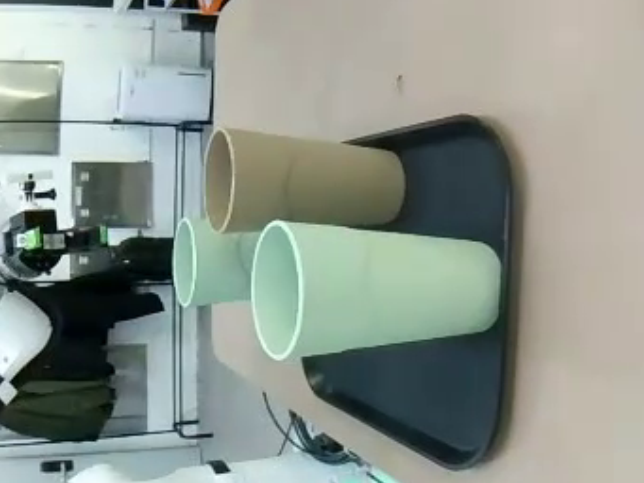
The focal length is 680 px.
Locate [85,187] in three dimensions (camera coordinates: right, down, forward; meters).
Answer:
(-1.461, -0.357, 4.104)

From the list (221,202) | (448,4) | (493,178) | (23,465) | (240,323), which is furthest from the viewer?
(23,465)

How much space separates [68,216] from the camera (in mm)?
4055

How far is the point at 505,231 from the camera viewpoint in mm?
451

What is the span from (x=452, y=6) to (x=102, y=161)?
392.6cm

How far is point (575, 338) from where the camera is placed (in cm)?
40.3

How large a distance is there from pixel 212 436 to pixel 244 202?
3928 millimetres

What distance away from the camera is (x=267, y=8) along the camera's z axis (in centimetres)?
90.8

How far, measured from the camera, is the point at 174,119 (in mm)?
4166

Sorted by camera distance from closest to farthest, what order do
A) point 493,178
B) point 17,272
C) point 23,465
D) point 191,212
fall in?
point 493,178 < point 17,272 < point 23,465 < point 191,212

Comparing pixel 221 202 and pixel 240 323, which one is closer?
pixel 221 202

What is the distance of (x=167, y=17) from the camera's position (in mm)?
4310

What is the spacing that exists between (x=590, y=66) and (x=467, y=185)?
5.66 inches

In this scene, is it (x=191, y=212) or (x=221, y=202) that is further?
(x=191, y=212)

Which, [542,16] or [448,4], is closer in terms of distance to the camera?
[542,16]

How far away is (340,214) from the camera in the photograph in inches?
22.30

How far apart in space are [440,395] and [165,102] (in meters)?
3.874

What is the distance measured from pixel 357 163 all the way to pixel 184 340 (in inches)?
156.45

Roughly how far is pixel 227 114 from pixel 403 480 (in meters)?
0.671

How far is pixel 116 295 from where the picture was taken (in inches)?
155.59

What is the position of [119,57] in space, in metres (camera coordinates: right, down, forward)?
(-1.270, -1.209, 4.188)

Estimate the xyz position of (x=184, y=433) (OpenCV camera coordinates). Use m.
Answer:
(-0.902, 1.258, 4.328)

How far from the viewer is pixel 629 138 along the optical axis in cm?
36.6
